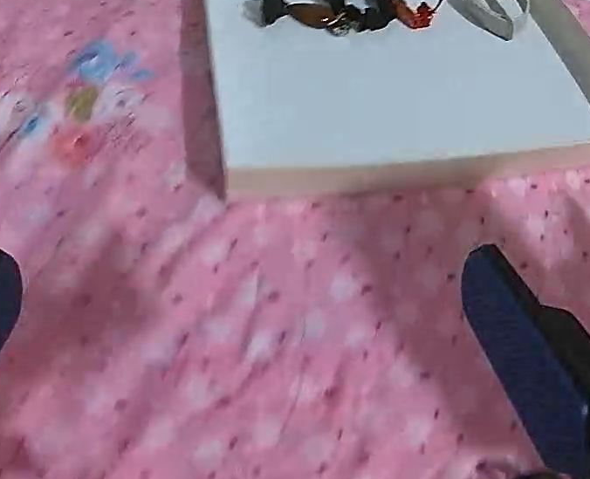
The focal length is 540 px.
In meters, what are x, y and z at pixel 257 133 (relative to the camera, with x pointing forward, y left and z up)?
(0.346, 0.025, 0.069)

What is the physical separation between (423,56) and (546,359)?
36.7cm

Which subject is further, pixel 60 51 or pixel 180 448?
pixel 60 51

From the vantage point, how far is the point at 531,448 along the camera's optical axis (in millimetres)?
261

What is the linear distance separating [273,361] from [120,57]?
234 millimetres

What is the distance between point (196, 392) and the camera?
0.26 meters

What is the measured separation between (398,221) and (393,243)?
1.7cm

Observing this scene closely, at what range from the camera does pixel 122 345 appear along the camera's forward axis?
26.5cm

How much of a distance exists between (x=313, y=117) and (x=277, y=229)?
9.1 centimetres

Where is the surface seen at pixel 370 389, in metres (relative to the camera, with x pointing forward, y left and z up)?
(0.273, -0.040, -0.079)

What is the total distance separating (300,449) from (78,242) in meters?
0.16

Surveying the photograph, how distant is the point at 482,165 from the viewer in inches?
13.00

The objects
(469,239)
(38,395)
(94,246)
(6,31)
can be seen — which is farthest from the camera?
(6,31)

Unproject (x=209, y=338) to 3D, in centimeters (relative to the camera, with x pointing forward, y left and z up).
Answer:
(27.5, 4.3, -5.3)

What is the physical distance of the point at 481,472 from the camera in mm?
253

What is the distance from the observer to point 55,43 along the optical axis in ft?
1.17

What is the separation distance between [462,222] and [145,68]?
24.1 centimetres

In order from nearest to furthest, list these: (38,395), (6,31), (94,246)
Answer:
1. (38,395)
2. (94,246)
3. (6,31)

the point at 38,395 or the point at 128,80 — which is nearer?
the point at 38,395

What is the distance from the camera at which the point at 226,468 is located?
0.798ft

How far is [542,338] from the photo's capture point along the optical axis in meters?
0.08

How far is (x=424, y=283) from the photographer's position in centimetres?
30.7
